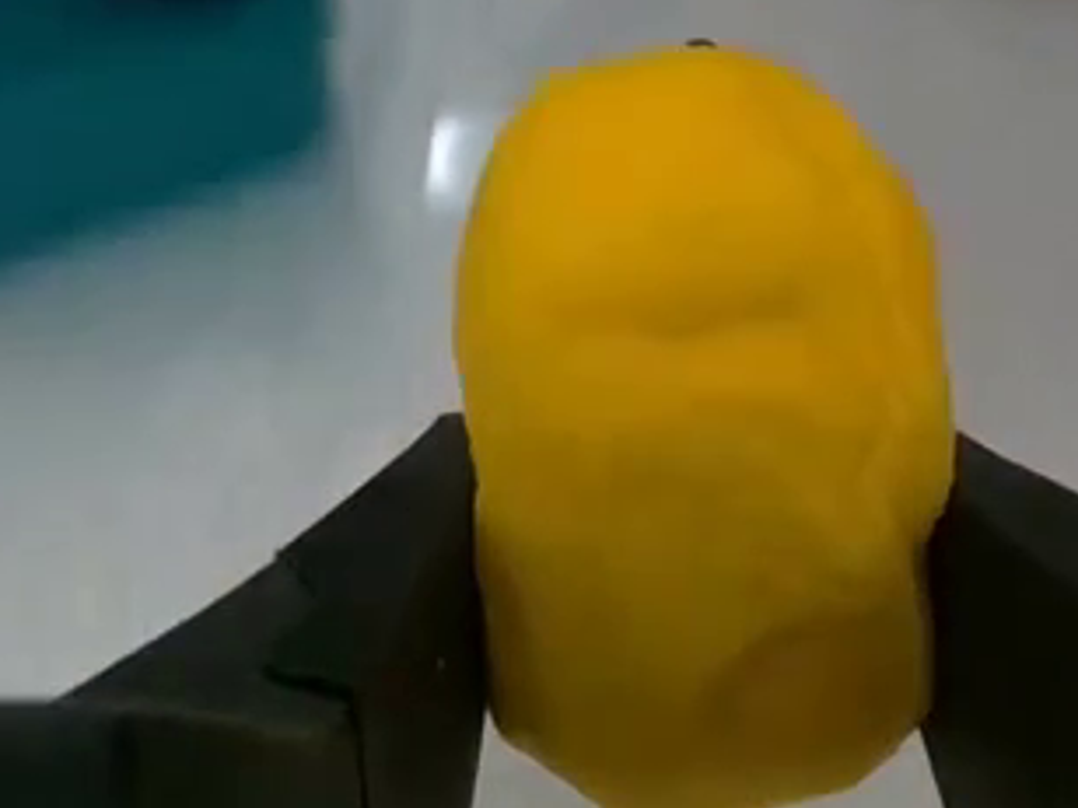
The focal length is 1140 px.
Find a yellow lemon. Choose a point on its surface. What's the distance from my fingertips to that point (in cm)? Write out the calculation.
Where the fingertips would meet: at (692, 485), depth ≈ 11.0 cm
Yellow lemon: at (698, 334), depth ≈ 8.4 cm
Ahead = object depth - fingertip depth = 8.4 - 11.0 = -2.6 cm
Right of the fingertips ≈ -0.2 cm
Down from the fingertips ≈ -1.6 cm
Straight-line distance = √(ahead² + right² + down²) = √((-2.6)² + (-0.2)² + (-1.6)²) = 3.1 cm
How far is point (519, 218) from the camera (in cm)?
9.0
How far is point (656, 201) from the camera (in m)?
0.086
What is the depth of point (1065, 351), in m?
0.244
